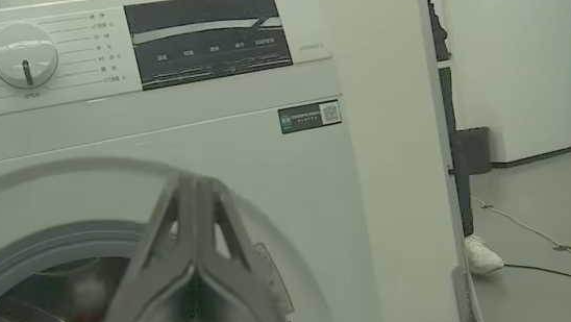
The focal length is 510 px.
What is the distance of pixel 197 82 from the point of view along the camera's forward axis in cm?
41.3

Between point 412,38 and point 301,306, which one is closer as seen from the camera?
point 301,306

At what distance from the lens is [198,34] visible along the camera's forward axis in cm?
41.1

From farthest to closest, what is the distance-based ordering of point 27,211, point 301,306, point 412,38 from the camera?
point 412,38 → point 301,306 → point 27,211

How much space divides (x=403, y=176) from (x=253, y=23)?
0.821m

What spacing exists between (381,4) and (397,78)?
0.165 meters

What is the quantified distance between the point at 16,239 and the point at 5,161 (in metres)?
0.066

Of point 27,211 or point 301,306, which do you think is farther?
point 301,306

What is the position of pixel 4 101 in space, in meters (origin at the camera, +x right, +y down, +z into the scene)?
(-0.211, -0.043, 0.355)

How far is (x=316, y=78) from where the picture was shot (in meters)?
0.456

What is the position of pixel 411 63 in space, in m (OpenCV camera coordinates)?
(0.268, -0.212, 1.139)

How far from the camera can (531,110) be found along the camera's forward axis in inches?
118.48

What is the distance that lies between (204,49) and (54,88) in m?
0.125

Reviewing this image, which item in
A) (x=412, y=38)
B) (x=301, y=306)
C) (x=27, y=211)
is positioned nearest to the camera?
(x=27, y=211)

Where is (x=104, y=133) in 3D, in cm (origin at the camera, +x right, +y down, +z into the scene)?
(-14.3, -2.0, 38.9)

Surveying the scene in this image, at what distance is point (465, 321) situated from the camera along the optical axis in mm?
1286

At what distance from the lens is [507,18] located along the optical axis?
291.8 centimetres

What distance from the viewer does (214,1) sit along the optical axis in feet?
1.362

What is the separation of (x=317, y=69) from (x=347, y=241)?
0.160 meters

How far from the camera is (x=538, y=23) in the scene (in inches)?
116.91

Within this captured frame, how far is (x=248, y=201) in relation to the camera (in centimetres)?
44.6

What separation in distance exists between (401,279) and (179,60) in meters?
0.941
